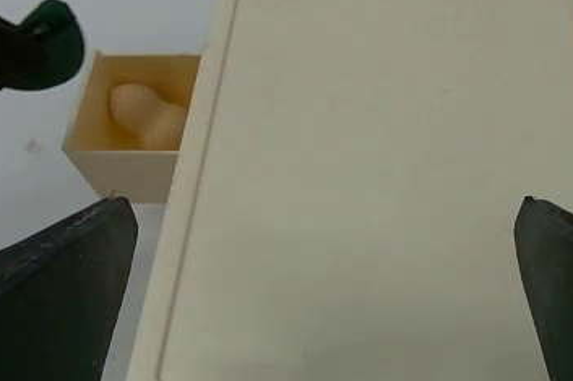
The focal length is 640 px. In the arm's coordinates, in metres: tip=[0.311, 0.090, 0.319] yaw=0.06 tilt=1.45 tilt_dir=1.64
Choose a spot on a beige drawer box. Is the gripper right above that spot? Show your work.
Beige drawer box: at (393, 91)
Going straight down, the gripper lands at: (333, 323)
Gap right in the picture ~ 0.026 m
Gap up in the picture ~ 0.099 m
Picture right, in the arm's axes = (cos(yaw), sin(yaw)) = (cos(0.06), sin(0.06)) = (0.998, 0.060)
Picture up, in the arm's axes = (-sin(yaw), cos(yaw)) = (-0.060, 0.998)
Move = gap right * picture right + gap up * picture up = 0.026 * (0.998, 0.060) + 0.099 * (-0.060, 0.998) = (0.020, 0.100) m
Goal = tip + move = (0.311, 0.090) + (0.020, 0.100) = (0.331, 0.190) m
Distance to move = sqrt(0.020**2 + 0.100**2) = 0.102 m
Lined up (within 0.02 m)? 0.102 >= 0.02, so no
